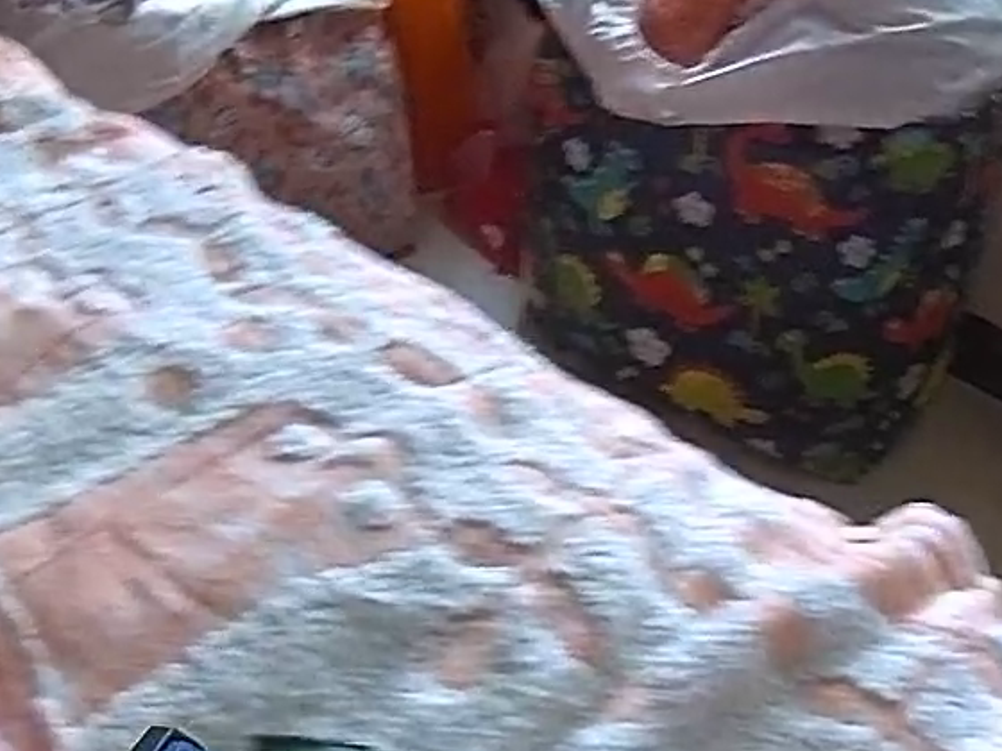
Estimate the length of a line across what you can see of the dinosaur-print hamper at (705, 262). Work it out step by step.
Physical size: about 50.7 cm
Opposite edges: (524, 250), (967, 280)
Size in pixels = sqrt((967 - 524)^2 + (280 - 250)^2) = 444 px
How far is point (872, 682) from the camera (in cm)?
28.4
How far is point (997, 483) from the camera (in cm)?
131.6
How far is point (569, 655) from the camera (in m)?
0.260
